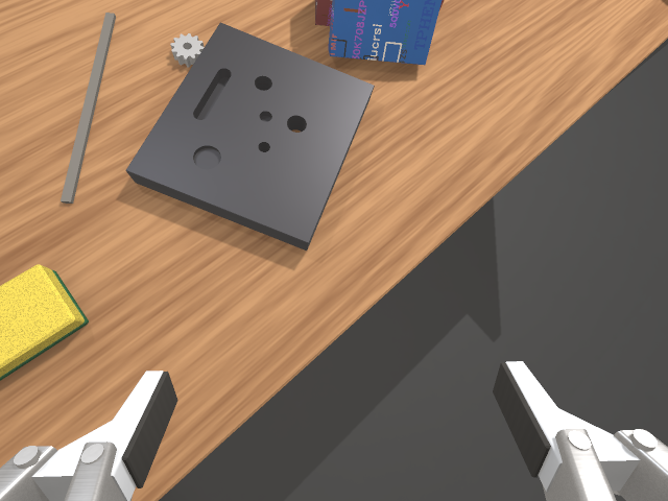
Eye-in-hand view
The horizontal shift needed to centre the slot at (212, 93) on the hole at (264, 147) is 8 cm.
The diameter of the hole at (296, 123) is 2 cm.
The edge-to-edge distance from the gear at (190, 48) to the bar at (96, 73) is 6 cm.
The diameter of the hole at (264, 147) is 1 cm.
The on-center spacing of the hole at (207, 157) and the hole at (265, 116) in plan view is 7 cm.
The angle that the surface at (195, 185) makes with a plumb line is 90 degrees.
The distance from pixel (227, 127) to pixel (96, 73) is 15 cm.
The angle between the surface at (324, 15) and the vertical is 0 degrees.
